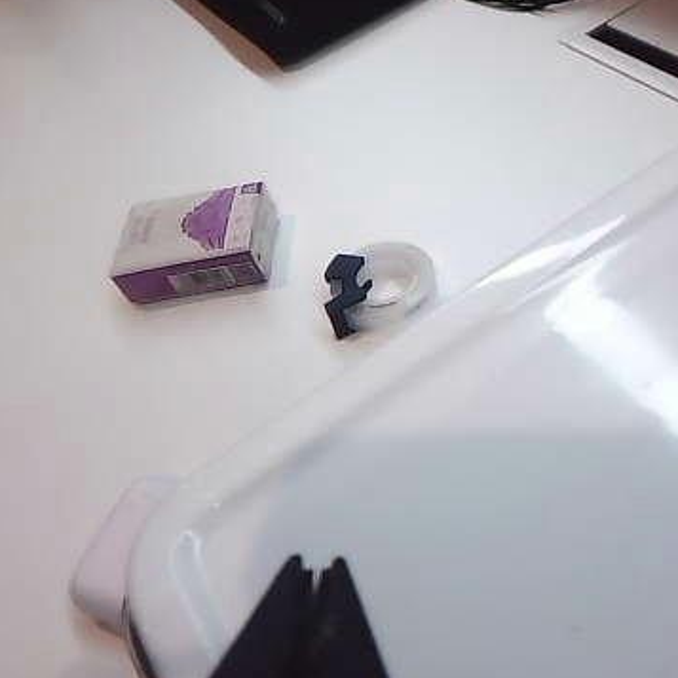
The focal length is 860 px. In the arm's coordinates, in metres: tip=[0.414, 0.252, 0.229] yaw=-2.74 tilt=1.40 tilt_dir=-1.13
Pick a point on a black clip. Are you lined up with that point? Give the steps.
Black clip: pixel (346, 283)
Spot straight below the gripper: below the picture
Error right in the picture ≈ -0.056 m
Error up in the picture ≈ 0.240 m
Picture right, in the arm's axes = (cos(yaw), sin(yaw)) = (cos(-2.74), sin(-2.74)) = (-0.920, -0.391)
Picture up, in the arm's axes = (-sin(yaw), cos(yaw)) = (0.391, -0.920)
Move = error right · picture right + error up · picture up = -0.056 · (-0.920, -0.391) + 0.240 · (0.391, -0.920) = (0.145, -0.199) m
Goal = tip + move = (0.414, 0.252) + (0.145, -0.199) = (0.559, 0.053) m
Length of the move = √(0.145² + (-0.199)²) = 0.246 m
Lined up (within 0.02 m)? 0.246 ≥ 0.02, so no
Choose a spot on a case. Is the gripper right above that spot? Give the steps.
Case: pixel (109, 563)
Spot straight below the gripper: below the picture
Error right in the picture ≈ -0.136 m
Error up in the picture ≈ 0.112 m
Picture right, in the arm's axes = (cos(yaw), sin(yaw)) = (cos(-2.74), sin(-2.74)) = (-0.920, -0.391)
Picture up, in the arm's axes = (-sin(yaw), cos(yaw)) = (0.391, -0.920)
Move = error right · picture right + error up · picture up = -0.136 · (-0.920, -0.391) + 0.112 · (0.391, -0.920) = (0.169, -0.050) m
Goal = tip + move = (0.414, 0.252) + (0.169, -0.050) = (0.583, 0.202) m
Length of the move = √(0.169² + (-0.050)²) = 0.176 m
Lined up (within 0.02 m)? 0.176 ≥ 0.02, so no
